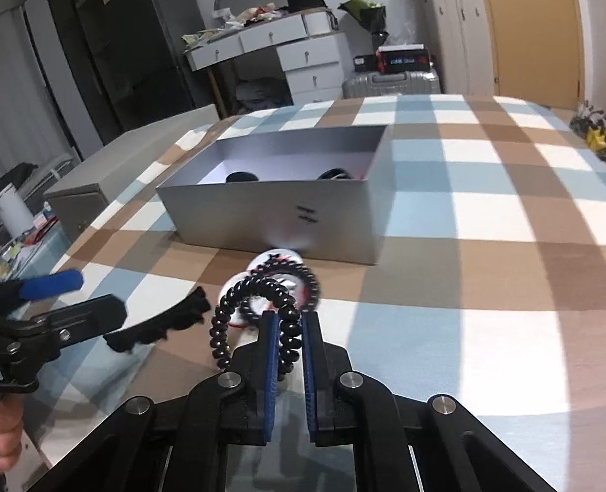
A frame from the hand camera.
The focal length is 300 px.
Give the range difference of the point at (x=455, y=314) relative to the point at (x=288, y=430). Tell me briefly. About 2.6 centimetres.
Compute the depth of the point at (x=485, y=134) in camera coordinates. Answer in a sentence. That's 31.5 centimetres.
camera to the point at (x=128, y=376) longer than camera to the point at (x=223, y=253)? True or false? False
